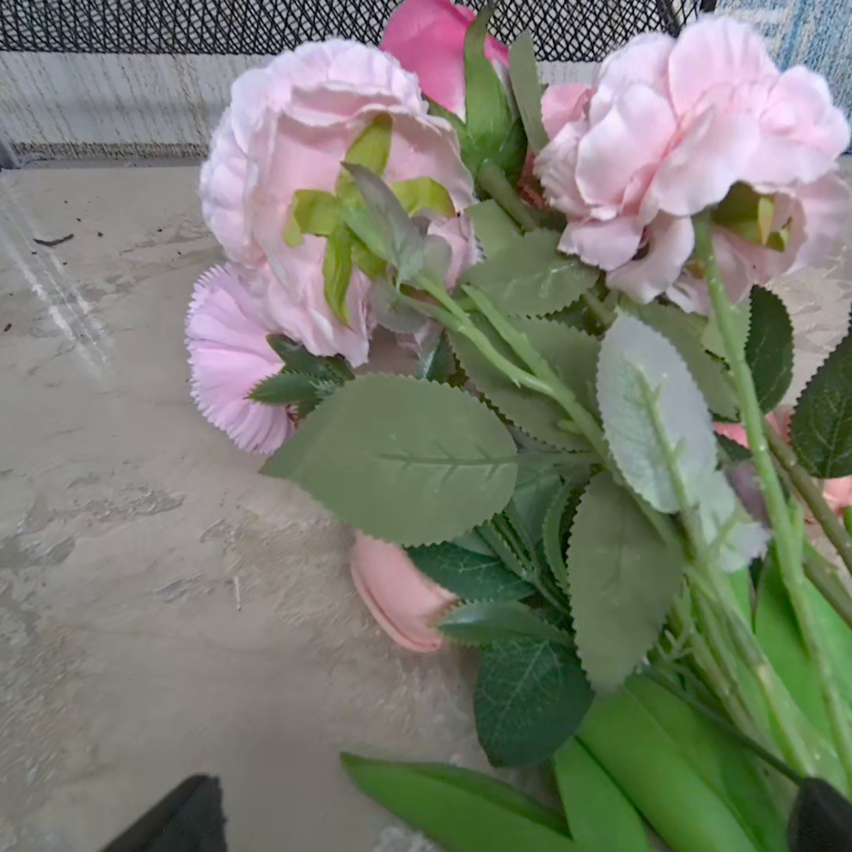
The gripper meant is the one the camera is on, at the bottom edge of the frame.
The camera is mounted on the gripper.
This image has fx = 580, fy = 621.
Teleop check: in the wrist view, should I jog up or down to line up with the pink flowers at pixel (687,151), and how far? Roughly is fine.
9 cm up
